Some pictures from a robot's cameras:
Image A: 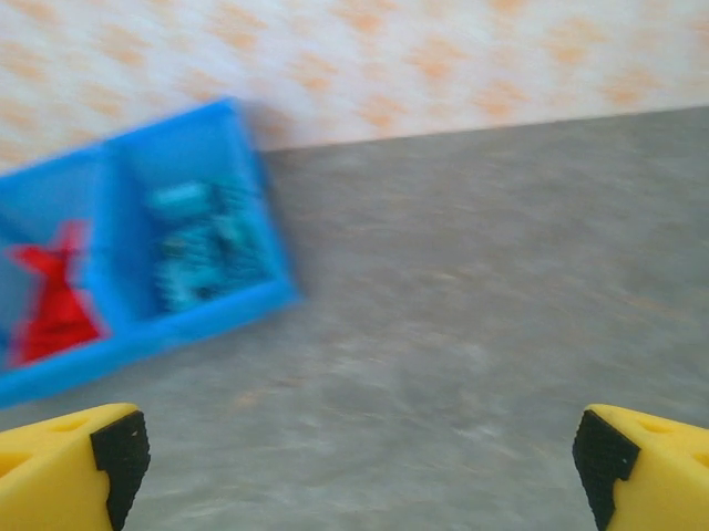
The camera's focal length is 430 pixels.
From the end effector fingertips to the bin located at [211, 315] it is 31.7 cm.
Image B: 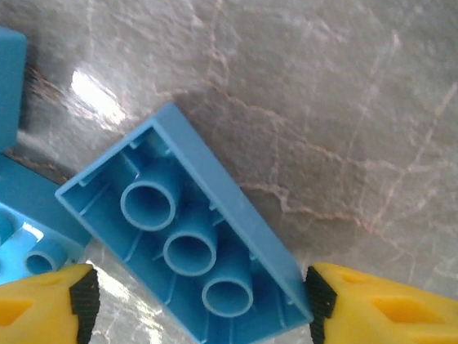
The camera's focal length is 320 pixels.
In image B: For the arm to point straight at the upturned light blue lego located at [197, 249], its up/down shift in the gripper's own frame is 1.5 cm up.
